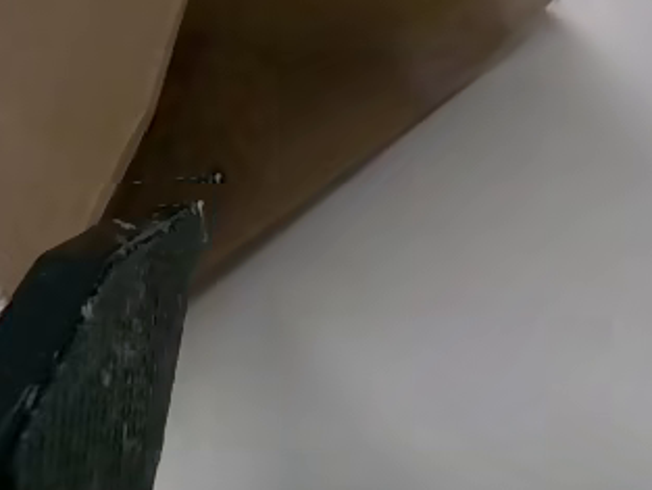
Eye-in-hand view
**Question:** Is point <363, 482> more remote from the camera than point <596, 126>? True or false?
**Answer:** False.

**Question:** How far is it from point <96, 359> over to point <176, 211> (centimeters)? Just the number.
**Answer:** 3.0

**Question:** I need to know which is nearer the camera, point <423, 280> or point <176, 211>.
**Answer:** point <176, 211>

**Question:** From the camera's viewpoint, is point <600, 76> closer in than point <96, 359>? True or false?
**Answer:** False.

